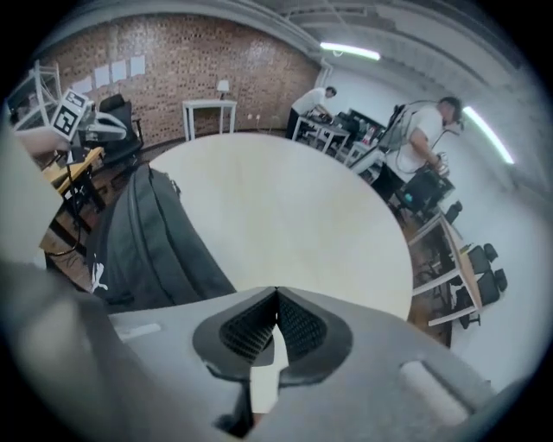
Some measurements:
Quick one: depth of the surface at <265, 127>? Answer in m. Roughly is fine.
3.08 m
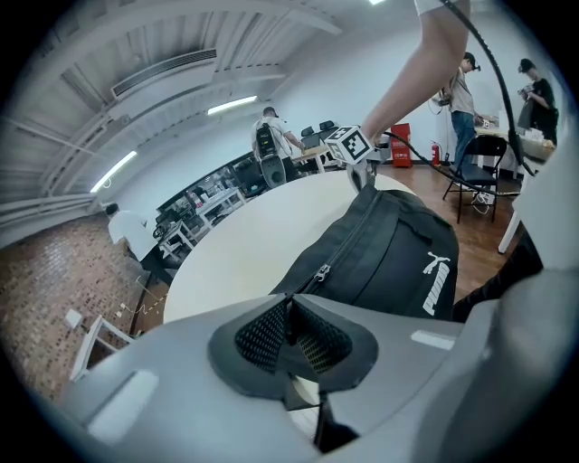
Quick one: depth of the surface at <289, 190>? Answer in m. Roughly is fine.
0.78 m
